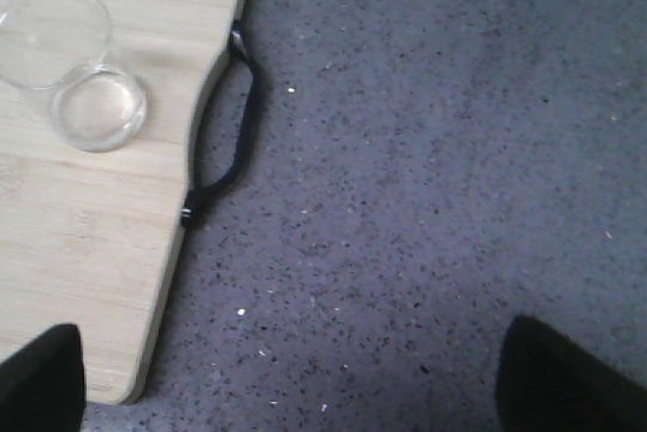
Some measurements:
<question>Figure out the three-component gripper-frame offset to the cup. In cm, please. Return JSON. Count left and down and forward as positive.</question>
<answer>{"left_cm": 9.3, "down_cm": -2.9, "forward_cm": 14.4}</answer>
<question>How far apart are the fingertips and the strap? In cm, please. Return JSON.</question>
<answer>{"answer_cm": 16.7}</answer>
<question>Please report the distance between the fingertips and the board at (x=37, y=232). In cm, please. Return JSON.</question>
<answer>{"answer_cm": 19.1}</answer>
